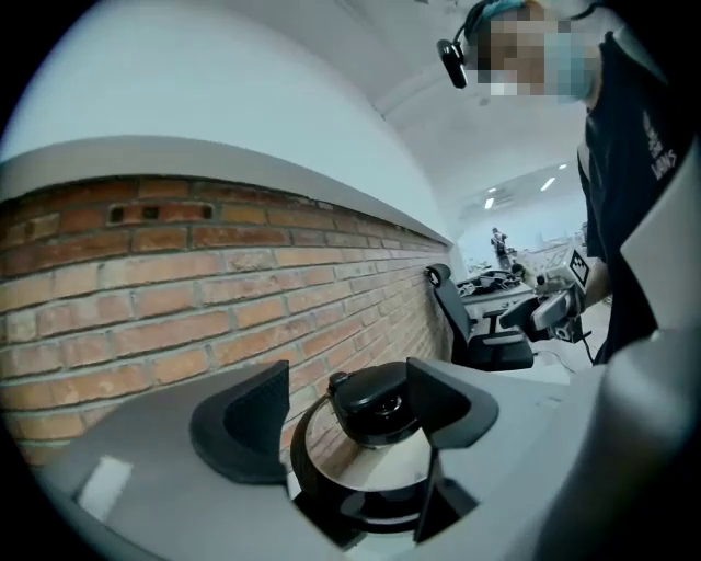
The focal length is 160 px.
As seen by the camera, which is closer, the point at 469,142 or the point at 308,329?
the point at 308,329

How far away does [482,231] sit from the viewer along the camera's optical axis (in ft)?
12.994

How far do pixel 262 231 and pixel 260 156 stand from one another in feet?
0.569

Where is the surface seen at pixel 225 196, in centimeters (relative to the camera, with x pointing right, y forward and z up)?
(-29.1, 30.7, 19.3)

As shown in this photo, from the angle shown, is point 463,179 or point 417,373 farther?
point 463,179

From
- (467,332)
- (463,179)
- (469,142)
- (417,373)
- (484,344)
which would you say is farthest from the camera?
(463,179)

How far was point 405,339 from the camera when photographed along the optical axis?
0.758m

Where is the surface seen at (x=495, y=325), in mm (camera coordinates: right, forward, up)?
(1283, 1155, -411)

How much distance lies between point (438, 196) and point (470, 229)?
8.746 ft

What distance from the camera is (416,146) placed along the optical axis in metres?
2.036

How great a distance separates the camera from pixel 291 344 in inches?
14.24

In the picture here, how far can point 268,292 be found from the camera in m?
0.353

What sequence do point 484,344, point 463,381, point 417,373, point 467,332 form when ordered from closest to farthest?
point 463,381 < point 417,373 < point 484,344 < point 467,332

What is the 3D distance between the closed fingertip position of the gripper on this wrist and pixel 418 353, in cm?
89.9

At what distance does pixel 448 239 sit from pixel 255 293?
224.1cm

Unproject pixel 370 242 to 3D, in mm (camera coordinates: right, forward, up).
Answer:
(91, 720, 164)

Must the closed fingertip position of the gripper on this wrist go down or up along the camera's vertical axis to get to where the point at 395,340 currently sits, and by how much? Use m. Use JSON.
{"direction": "down", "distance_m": 0.215}

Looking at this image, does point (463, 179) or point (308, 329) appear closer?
point (308, 329)

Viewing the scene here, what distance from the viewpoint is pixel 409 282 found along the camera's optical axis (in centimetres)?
94.0

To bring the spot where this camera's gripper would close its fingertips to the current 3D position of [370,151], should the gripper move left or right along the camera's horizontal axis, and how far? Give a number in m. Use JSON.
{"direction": "right", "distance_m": 0.087}

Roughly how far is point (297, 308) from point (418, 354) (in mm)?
762

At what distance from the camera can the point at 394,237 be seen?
937 mm

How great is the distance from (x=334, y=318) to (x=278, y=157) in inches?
16.66

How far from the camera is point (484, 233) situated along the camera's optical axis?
12.894ft

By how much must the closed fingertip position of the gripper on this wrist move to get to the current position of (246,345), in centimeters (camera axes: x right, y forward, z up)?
(-21.7, 18.0, -8.1)

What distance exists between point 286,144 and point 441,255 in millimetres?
2175

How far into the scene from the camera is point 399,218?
824mm
